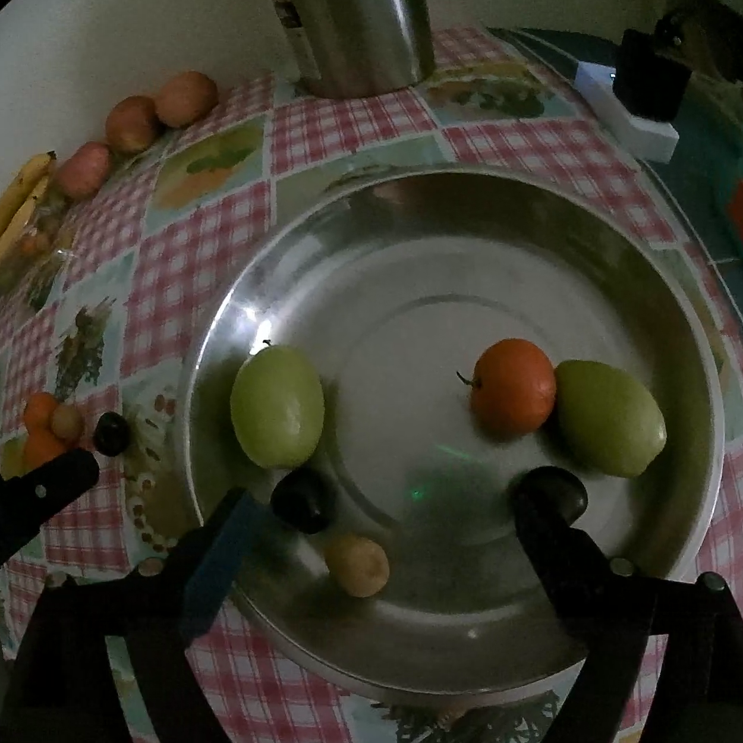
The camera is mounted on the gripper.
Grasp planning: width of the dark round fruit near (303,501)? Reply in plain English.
Around 2.6 cm across.
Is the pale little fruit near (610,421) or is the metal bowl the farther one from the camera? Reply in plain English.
The metal bowl is deeper.
